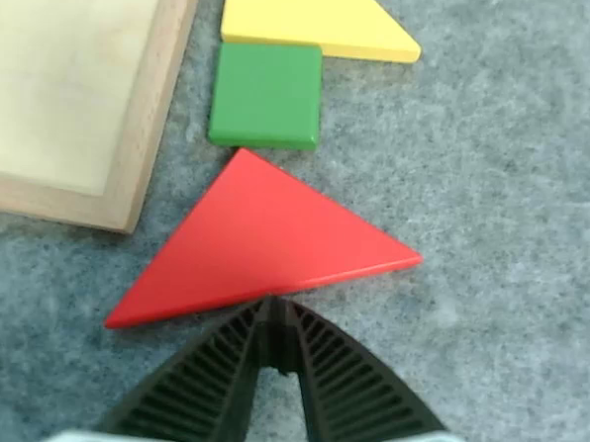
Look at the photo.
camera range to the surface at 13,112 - 15 centimetres
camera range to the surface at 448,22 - 16 centimetres
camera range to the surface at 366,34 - 15 centimetres
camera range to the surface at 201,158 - 15 centimetres
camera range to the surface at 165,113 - 15 centimetres
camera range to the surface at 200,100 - 15 centimetres
